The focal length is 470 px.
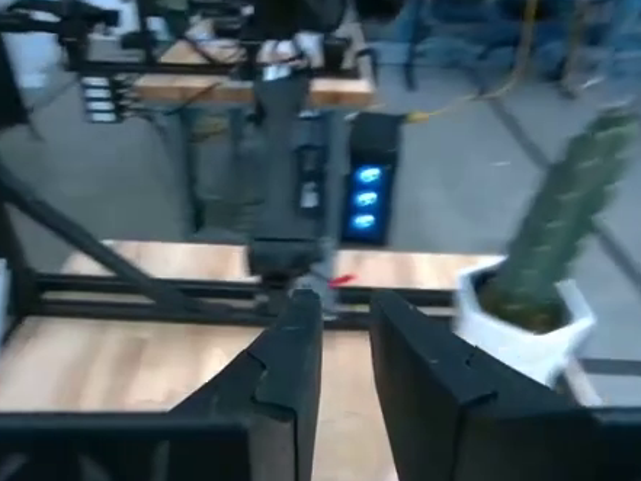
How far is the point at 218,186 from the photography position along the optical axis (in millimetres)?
2454

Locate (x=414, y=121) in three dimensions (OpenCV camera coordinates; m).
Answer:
(0.691, -0.875, 3.476)

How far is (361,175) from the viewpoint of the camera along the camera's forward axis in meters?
1.993

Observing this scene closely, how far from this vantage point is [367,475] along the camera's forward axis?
50.9 cm

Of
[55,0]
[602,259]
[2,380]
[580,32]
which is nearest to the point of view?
[2,380]

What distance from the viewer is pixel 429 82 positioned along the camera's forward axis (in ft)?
14.028

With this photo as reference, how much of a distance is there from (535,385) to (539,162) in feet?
10.794

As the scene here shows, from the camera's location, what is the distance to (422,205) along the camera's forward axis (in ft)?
8.324

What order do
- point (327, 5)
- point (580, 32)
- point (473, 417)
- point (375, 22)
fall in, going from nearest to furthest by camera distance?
point (473, 417) < point (327, 5) < point (375, 22) < point (580, 32)

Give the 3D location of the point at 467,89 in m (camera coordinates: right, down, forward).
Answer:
(1.287, -1.328, 4.155)

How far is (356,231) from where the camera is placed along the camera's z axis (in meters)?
2.139

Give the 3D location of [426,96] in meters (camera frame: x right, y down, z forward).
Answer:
(0.880, -1.198, 3.936)

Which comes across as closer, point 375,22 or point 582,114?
point 375,22

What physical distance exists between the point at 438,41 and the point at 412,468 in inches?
200.86

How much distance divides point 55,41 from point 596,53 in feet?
15.476

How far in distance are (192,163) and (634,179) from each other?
2647 millimetres

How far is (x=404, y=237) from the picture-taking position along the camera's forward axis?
2.296 metres

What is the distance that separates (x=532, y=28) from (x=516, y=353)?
4609 millimetres

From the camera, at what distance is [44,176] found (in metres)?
2.580

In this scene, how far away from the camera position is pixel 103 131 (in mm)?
3059

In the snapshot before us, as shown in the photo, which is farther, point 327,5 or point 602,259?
point 602,259

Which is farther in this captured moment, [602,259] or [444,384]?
[602,259]

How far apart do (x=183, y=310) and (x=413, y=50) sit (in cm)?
428.0
